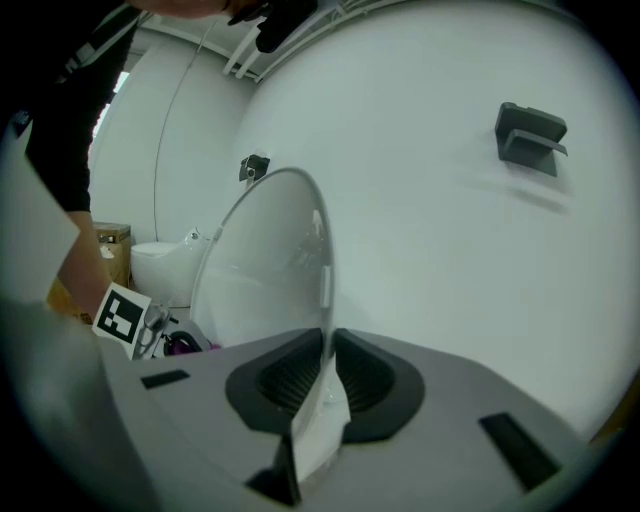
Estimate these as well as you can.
<question>From the camera, how far is pixel x=198, y=163? [centimetres]</question>
<answer>116.9 centimeters</answer>
<question>Camera-to-pixel x=351, y=270 range? [centimetres]</question>
<answer>42.3 centimeters</answer>
<question>Camera-to-pixel x=214, y=222 range? [centimetres]</question>
<answer>128.3 centimeters</answer>
<question>Given pixel x=437, y=219 and pixel x=242, y=156, return the one farther from the camera.</question>
<answer>pixel x=242, y=156</answer>
<question>I need to know: is pixel x=409, y=139 over 20 centimeters from the camera?</question>
<answer>yes</answer>
